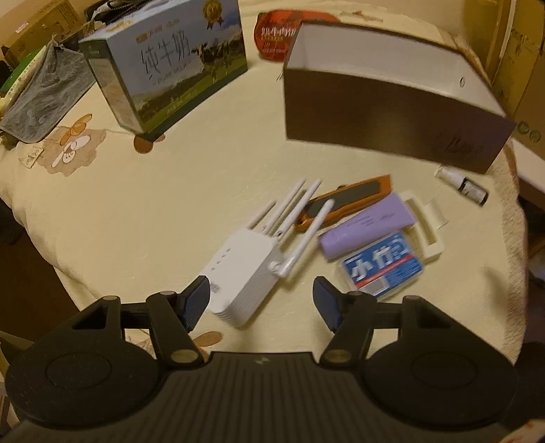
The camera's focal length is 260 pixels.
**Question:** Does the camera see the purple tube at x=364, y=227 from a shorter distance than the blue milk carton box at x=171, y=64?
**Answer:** yep

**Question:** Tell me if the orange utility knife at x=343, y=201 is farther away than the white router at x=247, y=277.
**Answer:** yep

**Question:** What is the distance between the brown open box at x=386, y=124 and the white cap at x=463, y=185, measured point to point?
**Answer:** 144 millimeters

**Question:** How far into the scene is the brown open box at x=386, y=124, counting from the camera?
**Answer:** 306 millimeters

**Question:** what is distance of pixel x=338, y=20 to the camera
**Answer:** 413 millimeters

